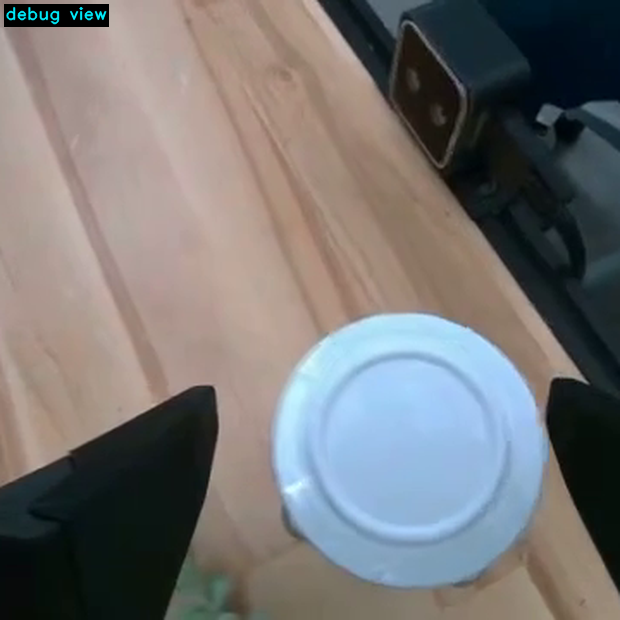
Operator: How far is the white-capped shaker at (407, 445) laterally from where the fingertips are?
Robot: It's 0.2 centimeters right.
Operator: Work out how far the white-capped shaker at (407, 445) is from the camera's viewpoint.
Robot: It's about 9.0 centimeters away.
